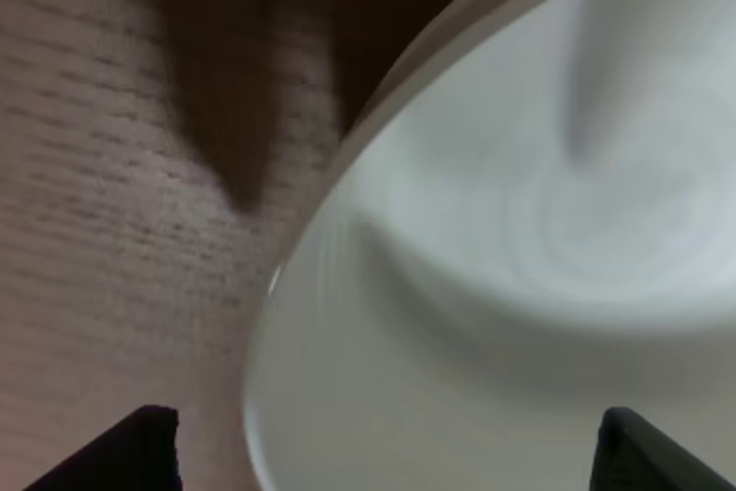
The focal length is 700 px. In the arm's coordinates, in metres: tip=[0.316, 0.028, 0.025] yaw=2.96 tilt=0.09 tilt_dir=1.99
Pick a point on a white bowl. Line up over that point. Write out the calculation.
White bowl: pixel (687, 209)
Where the gripper would land: (358, 289)
Offset right in the picture ~ 0.056 m
Offset up in the picture ~ 0.016 m
Picture right, in the arm's axes = (cos(yaw), sin(yaw)) = (cos(2.96), sin(2.96)) = (-0.984, 0.181)
Picture up, in the arm's axes = (-sin(yaw), cos(yaw)) = (-0.181, -0.984)
Move = offset right * picture right + offset up * picture up = 0.056 * (-0.984, 0.181) + 0.016 * (-0.181, -0.984) = (-0.058, -0.006) m
Goal = tip + move = (0.316, 0.028) + (-0.058, -0.006) = (0.258, 0.022) m
Distance to move = sqrt((-0.058)**2 + (-0.006)**2) = 0.058 m
Lined up already (within 0.02 m)? 0.058 >= 0.02, so no
